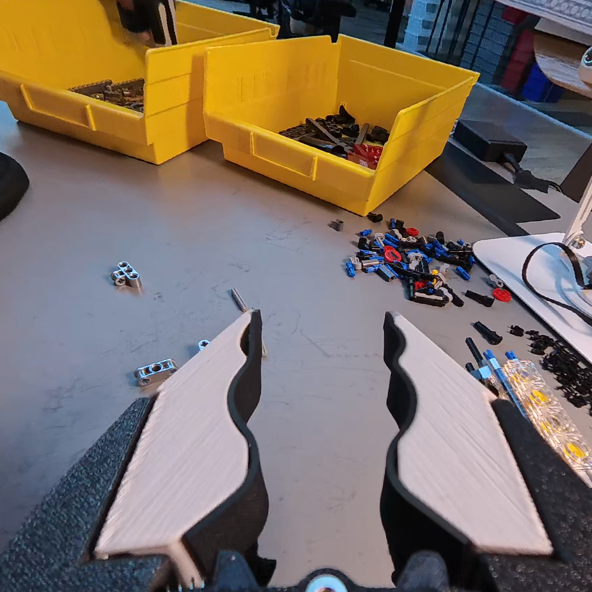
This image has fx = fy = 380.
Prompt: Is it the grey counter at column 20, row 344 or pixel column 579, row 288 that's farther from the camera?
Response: Pixel column 579, row 288 is farther.

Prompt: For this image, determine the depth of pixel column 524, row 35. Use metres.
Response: 4.437 m from the camera.

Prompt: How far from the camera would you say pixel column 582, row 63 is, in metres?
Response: It's roughly 0.278 m from the lens.

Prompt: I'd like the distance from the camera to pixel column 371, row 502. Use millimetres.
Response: The camera is 176 mm from pixel column 371, row 502.

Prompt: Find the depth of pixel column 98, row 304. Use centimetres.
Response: It's roughly 27.3 cm from the lens.

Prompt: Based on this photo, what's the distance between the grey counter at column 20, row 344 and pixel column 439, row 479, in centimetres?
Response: Estimated: 25.9 cm.

